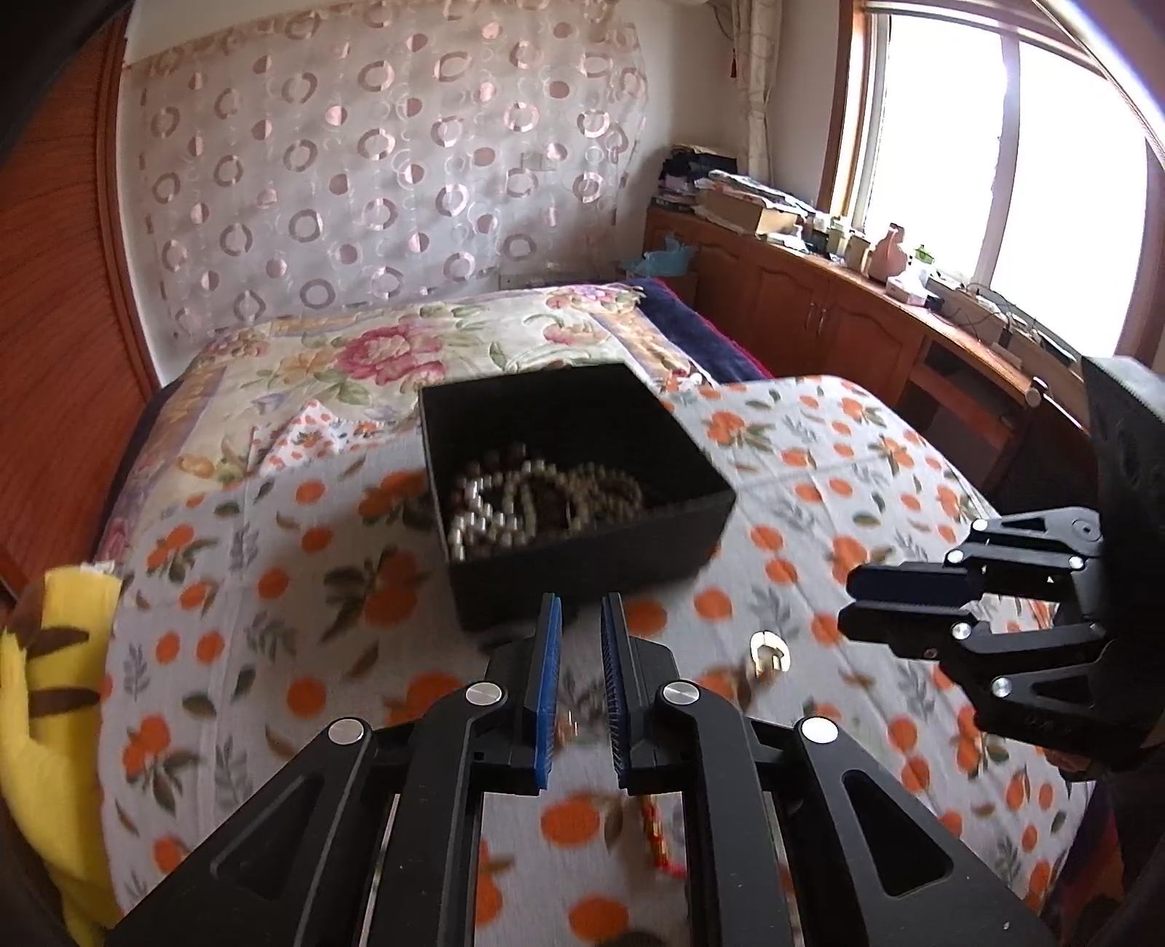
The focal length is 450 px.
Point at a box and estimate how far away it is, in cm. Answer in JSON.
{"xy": [592, 412], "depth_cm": 27.9}
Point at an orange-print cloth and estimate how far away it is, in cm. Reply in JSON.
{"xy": [289, 603], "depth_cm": 19.1}
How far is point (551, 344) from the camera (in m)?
1.020
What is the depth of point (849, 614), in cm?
14.2
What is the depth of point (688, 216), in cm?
169.7
